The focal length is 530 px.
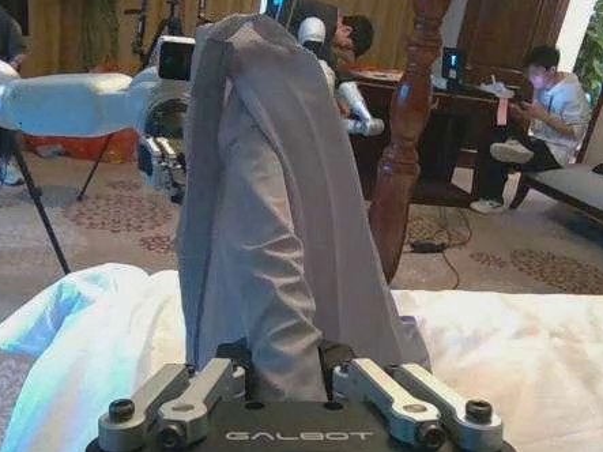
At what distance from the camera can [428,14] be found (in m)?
1.063

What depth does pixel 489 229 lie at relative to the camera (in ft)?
11.905

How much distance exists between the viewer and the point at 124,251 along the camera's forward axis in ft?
7.924

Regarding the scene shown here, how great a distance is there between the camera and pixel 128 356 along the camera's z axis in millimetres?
679

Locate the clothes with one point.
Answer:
(275,203)

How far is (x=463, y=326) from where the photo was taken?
95.9 cm

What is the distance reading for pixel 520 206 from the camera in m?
4.291

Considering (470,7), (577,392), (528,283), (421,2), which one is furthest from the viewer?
(470,7)

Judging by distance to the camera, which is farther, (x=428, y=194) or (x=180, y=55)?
(x=428, y=194)

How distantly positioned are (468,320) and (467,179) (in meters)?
3.634

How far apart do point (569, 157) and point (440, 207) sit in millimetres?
1013

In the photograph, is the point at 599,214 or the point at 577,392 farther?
the point at 599,214

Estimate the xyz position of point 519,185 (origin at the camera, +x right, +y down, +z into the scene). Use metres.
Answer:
(1.633, -0.301, 4.169)

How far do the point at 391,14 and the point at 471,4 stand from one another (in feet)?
2.927

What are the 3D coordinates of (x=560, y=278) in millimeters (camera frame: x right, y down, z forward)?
(1402, 288, 3019)

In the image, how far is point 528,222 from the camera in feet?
12.850

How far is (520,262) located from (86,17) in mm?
3812

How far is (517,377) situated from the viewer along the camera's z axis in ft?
2.723
